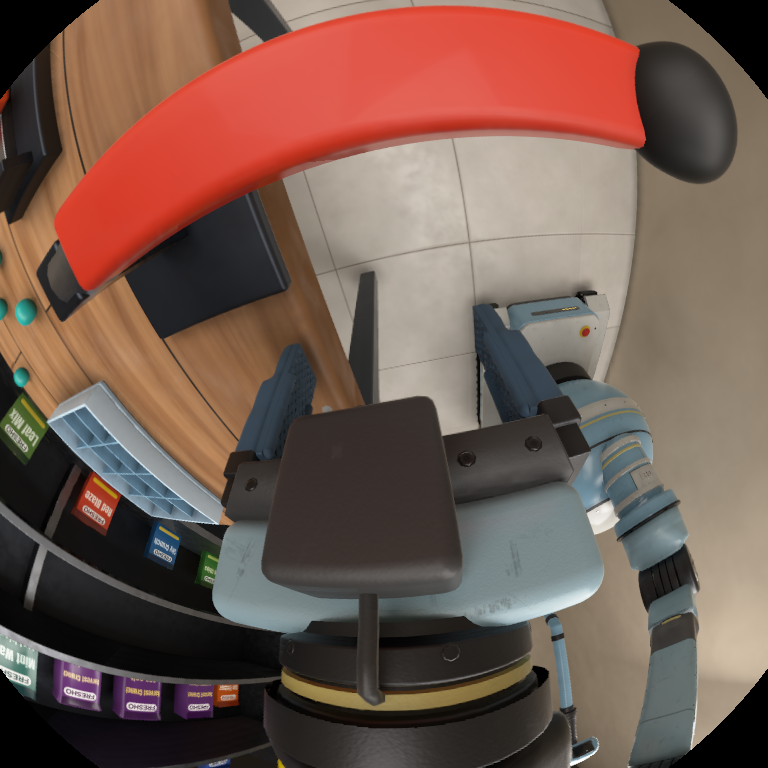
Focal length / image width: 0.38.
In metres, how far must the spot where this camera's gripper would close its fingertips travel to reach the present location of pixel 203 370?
0.133

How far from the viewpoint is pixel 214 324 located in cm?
15.4

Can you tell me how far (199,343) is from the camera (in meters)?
0.162

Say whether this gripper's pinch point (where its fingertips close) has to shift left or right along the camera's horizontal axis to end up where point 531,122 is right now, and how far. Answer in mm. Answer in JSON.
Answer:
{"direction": "right", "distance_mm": 21}

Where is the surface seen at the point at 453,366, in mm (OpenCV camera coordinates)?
(288, -72, 1169)

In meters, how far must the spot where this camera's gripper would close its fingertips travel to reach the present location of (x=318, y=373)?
0.053

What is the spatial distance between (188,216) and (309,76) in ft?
0.107

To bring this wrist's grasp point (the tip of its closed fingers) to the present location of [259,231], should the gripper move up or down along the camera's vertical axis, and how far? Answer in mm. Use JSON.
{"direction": "up", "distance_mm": 48}

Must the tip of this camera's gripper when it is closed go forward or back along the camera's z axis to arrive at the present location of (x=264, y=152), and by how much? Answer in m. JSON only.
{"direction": "back", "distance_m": 0.125}

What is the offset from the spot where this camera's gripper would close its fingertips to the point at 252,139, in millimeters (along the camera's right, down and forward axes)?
(-23, -15, -127)

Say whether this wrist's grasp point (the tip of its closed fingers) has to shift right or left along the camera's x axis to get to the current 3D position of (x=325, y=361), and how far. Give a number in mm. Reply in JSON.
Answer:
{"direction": "left", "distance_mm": 40}

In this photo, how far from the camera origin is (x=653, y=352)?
0.812 metres

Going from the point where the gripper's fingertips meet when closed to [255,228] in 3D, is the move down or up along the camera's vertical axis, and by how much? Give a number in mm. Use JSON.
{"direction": "up", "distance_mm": 49}

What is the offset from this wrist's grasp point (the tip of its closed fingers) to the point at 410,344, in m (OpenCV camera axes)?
(0.099, -0.129, 0.938)

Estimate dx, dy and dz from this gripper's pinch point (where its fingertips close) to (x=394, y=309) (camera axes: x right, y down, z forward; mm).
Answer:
(34, -241, 838)

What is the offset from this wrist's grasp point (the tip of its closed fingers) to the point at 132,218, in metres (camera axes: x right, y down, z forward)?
(-0.051, -0.010, -0.123)

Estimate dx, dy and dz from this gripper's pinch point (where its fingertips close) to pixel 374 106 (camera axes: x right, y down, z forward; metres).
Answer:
(-0.004, -0.018, -0.129)

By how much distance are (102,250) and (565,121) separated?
0.092 meters

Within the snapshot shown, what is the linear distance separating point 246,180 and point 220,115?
13mm

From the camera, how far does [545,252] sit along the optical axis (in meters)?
0.835
